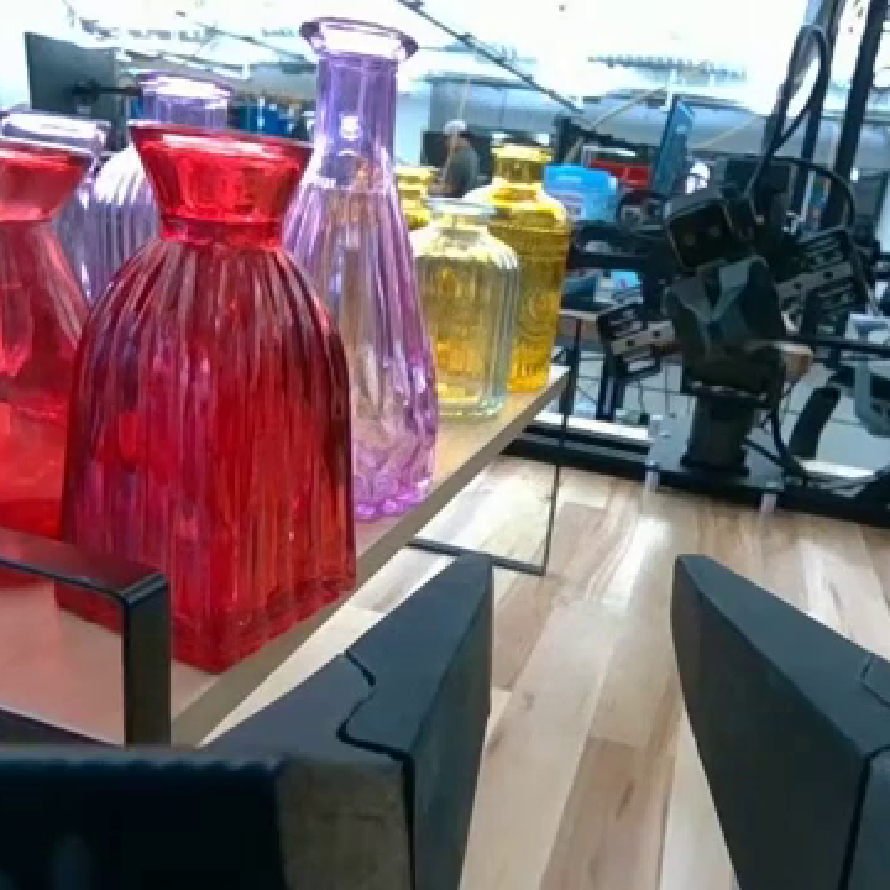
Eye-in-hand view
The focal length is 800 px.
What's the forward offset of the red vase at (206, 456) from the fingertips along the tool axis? Estimated 6.1 cm.
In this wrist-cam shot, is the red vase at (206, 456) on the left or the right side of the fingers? My answer: left.
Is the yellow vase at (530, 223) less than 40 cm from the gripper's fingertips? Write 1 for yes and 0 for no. 1
